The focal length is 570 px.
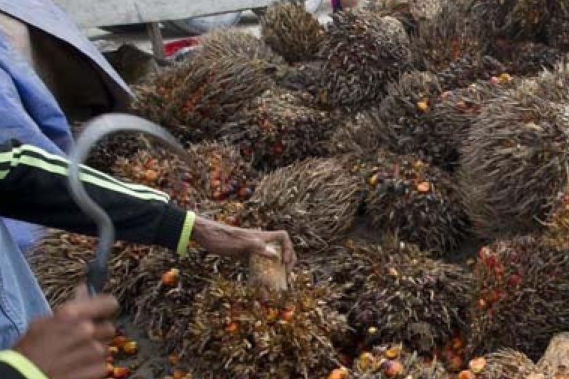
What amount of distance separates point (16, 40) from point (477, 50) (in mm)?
2164

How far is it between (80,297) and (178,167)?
47.8 inches

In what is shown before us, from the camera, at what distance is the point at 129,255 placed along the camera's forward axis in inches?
82.6

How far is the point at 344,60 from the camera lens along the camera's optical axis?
2.64 m

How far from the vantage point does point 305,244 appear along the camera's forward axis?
2005 mm

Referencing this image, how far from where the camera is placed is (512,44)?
2446 mm

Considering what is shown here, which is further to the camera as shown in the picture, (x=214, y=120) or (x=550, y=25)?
(x=214, y=120)

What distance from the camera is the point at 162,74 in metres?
2.86

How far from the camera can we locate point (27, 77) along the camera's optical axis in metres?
2.46

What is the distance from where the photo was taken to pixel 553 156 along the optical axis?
171cm

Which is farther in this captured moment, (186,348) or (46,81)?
(46,81)

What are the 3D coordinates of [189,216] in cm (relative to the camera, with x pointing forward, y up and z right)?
(166, -7, -27)

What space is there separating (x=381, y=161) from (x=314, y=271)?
21.8 inches

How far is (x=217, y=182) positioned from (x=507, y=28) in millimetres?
1448

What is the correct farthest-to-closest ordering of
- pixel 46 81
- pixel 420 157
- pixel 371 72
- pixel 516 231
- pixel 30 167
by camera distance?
pixel 46 81, pixel 371 72, pixel 420 157, pixel 516 231, pixel 30 167

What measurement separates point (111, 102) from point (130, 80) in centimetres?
98

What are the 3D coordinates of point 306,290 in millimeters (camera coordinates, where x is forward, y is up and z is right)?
(1655, -290, 67)

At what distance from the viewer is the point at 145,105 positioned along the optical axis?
2.77 m

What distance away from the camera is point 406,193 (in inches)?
80.7

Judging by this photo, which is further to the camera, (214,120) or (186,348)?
(214,120)

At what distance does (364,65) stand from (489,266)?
1307 mm

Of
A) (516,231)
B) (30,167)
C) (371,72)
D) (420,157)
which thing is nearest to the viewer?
(30,167)

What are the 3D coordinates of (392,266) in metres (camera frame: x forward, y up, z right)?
(1.77, -0.24, 0.34)
